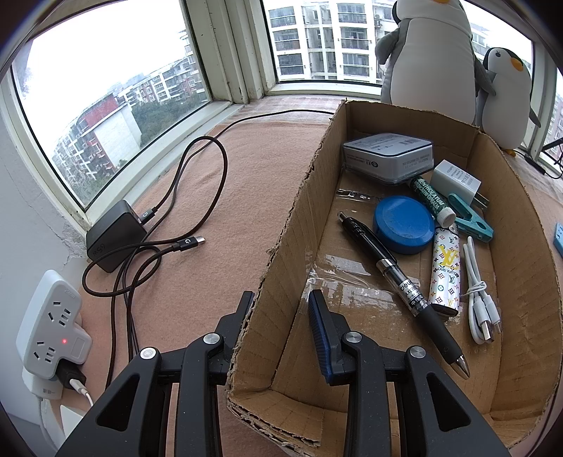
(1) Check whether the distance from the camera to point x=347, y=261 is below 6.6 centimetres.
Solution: No.
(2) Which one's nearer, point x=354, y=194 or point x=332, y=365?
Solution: Point x=332, y=365.
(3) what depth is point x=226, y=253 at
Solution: Around 16.8 centimetres.
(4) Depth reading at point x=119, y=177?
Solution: Around 24.6 centimetres.
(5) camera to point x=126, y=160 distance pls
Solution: Around 26.1 centimetres.
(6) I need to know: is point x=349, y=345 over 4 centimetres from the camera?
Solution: Yes.
